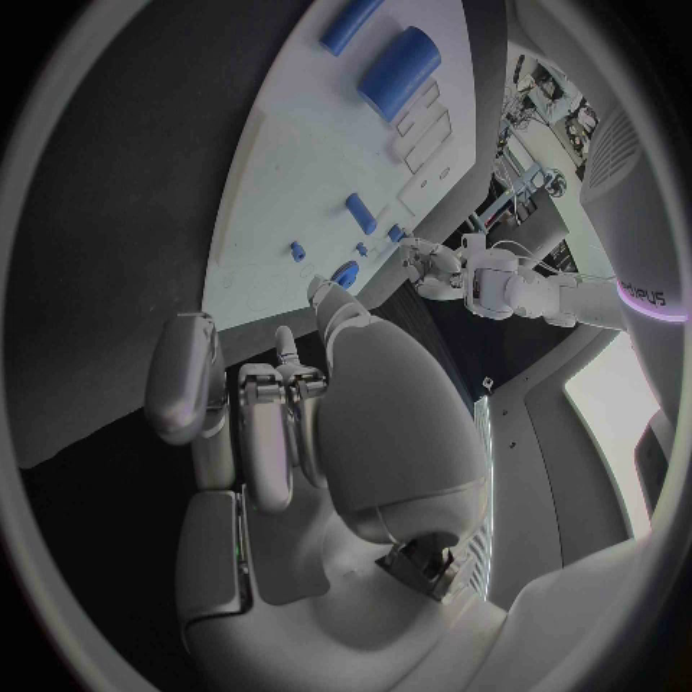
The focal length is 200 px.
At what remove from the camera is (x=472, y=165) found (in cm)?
27.0

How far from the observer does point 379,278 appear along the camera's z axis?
53.9cm

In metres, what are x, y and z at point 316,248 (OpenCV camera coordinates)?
(-0.030, -0.094, 0.224)

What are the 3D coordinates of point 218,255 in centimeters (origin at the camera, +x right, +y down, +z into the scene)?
(-10.2, -5.9, 13.5)

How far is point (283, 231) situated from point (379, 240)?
0.220 m

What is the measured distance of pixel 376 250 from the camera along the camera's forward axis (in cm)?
36.1

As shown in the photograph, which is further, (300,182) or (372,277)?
(372,277)

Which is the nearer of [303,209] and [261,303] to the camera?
[303,209]

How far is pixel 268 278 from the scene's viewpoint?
0.736 ft

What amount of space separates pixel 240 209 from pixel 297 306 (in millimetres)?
224

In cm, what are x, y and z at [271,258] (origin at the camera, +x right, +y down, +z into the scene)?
(-7.0, -7.0, 18.1)

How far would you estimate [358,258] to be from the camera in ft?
1.119

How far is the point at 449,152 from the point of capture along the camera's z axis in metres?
0.199

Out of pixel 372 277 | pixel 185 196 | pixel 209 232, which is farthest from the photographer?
pixel 372 277

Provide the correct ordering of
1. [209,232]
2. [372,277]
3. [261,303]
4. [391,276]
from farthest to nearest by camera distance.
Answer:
[391,276]
[372,277]
[261,303]
[209,232]

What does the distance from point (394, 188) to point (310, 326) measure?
324 mm

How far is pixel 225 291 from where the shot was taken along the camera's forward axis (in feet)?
0.621

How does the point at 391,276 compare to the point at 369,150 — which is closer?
the point at 369,150

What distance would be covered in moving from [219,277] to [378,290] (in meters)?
0.532

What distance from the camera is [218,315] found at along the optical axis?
0.209m

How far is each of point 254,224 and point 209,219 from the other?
0.128 feet

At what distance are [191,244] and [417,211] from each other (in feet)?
1.156

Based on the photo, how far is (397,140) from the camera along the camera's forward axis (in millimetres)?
154
